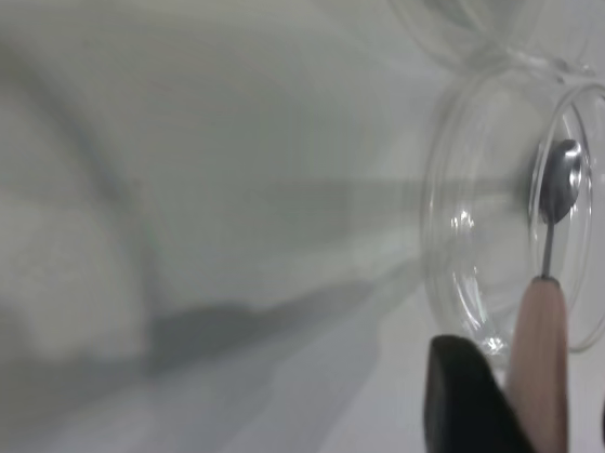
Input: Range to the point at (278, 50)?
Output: Roughly 13.4 centimeters from the viewpoint.
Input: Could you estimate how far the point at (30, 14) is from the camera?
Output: The depth is 9.7 centimeters.
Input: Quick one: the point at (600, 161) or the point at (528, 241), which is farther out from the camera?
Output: The point at (600, 161), I'd say.
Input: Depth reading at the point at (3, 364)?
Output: 9.7 centimeters or so.
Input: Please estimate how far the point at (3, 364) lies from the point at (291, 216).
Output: ~6.3 centimeters
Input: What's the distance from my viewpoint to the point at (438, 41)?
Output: It's 17.4 centimeters away.
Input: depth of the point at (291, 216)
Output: The point at (291, 216) sits about 13.9 centimeters away.
